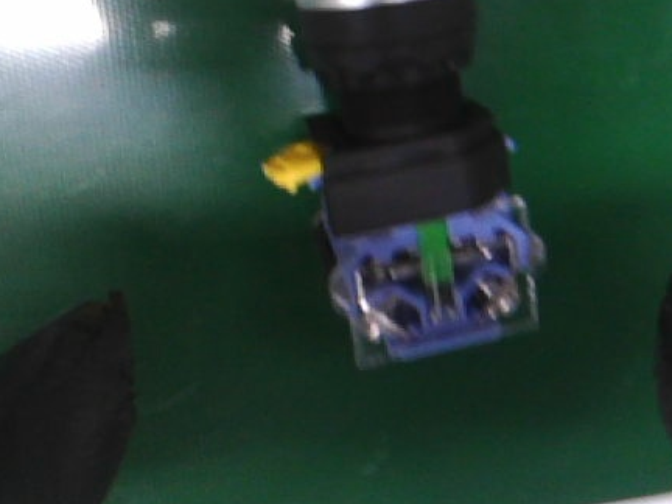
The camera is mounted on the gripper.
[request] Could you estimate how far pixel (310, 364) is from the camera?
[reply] 16.2 centimeters.
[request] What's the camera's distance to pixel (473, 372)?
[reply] 16.7 centimeters.
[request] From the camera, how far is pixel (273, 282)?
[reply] 15.5 centimeters.
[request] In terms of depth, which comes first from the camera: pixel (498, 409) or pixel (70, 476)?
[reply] Pixel (70, 476).
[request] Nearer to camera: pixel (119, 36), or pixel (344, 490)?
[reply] Pixel (119, 36).
